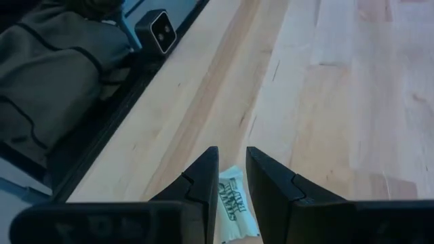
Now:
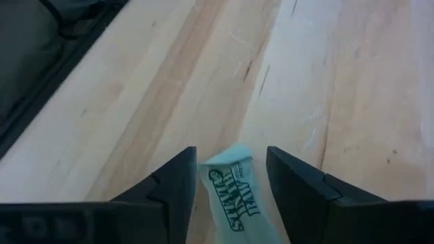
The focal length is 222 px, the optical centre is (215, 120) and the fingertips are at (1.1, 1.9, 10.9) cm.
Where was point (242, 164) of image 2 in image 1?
[236, 180]
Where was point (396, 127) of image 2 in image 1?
[334, 155]
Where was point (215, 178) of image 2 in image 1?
[219, 189]
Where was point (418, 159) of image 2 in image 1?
[345, 176]
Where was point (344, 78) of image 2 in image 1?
[305, 125]
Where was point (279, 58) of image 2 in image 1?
[263, 111]
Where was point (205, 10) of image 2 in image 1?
[214, 76]
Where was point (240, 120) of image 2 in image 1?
[236, 152]
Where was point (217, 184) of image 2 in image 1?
[221, 192]
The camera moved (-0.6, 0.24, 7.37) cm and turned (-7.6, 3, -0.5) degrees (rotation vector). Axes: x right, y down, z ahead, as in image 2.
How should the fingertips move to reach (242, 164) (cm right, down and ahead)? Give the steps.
Same point in image 1: (236, 180)
Lens distortion: small
Corrected for the turn = (236, 180) rotated by (7.6, -3, 0.5) degrees = (224, 149)
Shift in x = 224 − 242 = -18 px
Pixels from centre = 224 − 215 = 9 px
Depth = (focal length × move right − pixels from centre × move ahead) ÷ shift = (222 × (-0.6) − 9 × 7.37) ÷ (-18) = (-133.2 − 66.33) ÷ (-18) = -199.53 ÷ (-18) = 11.1 cm
Right of the camera = (x − centre x) × depth ÷ focal length = (242 − 215) × 11.1 ÷ 222 = 1.3 cm
Down from the camera = (y − centre y) × depth ÷ focal length = (164 − 120) × 11.1 ÷ 222 = 2.2 cm
Offset = (right, down, depth) − fingertips = (1.3, 2.2, 11.1) − (1.1, 1.9, 10.9) = (0.2, 0.3, 0.2) cm
Between the fingers? yes
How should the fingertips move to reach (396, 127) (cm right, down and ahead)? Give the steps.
Same point in image 1: (334, 155)
Lens distortion: small
Corrected for the turn = (334, 155) rotated by (7.6, -3, 0.5) degrees = (318, 126)
Shift in x = 318 − 396 = -78 px
Pixels from centre = 318 − 215 = 103 px
Depth = (focal length × move right − pixels from centre × move ahead) ÷ shift = (222 × (-0.6) − 103 × 7.37) ÷ (-78) = (-133.2 − 759.11) ÷ (-78) = -892.31 ÷ (-78) = 11.4 cm
Right of the camera = (x − centre x) × depth ÷ focal length = (396 − 215) × 11.4 ÷ 222 = 9.3 cm
Down from the camera = (y − centre y) × depth ÷ focal length = (127 − 120) × 11.4 ÷ 222 = 0.4 cm
Offset = (right, down, depth) − fingertips = (9.3, 0.4, 11.4) − (1.1, 1.9, 10.9) = (8.2, -1.5, 0.5) cm
Between the fingers? no
